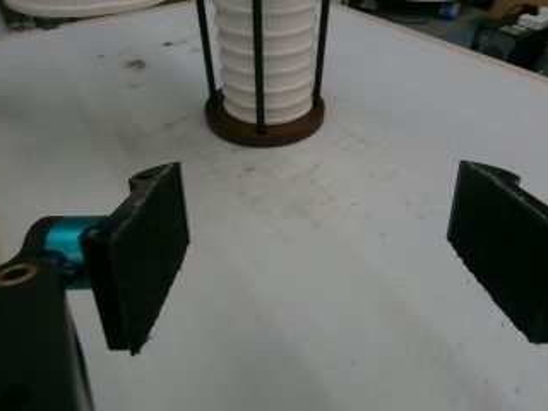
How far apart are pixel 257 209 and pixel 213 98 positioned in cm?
13.1

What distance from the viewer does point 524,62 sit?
1450mm

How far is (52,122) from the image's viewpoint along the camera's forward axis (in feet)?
1.098

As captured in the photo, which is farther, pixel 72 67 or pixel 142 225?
pixel 72 67

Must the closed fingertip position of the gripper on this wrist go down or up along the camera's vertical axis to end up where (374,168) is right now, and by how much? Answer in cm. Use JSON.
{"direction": "up", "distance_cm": 3.4}

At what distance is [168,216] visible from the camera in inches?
4.03

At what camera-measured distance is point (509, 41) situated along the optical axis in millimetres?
1366

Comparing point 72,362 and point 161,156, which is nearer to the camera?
point 72,362

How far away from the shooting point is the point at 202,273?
0.214 meters

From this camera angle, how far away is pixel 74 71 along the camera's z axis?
412 millimetres

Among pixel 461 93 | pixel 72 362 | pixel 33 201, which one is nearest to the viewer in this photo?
pixel 72 362

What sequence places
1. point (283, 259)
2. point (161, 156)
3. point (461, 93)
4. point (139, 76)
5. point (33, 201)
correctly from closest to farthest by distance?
point (283, 259) → point (33, 201) → point (161, 156) → point (461, 93) → point (139, 76)

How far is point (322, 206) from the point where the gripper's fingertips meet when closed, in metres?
0.142

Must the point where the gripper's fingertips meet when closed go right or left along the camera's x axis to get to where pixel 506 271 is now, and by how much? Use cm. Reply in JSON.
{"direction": "right", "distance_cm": 4.2}

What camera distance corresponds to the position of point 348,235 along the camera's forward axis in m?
0.233

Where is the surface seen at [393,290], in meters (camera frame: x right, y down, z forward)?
(0.066, 0.047, 0.203)

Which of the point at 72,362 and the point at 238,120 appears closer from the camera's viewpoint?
the point at 72,362

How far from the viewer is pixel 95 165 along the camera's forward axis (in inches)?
11.37

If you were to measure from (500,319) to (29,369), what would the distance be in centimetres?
20.8

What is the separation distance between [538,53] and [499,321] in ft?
5.707

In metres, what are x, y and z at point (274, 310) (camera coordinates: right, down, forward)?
(0.001, 0.055, 0.195)

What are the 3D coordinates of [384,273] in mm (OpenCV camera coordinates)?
(63, 39, 211)

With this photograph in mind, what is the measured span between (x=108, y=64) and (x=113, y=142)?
0.166 meters

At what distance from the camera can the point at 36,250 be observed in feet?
0.266

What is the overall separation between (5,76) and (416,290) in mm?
453

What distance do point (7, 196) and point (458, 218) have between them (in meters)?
0.285

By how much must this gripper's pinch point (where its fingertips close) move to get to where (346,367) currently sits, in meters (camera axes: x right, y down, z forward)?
(0.021, 0.069, 0.060)
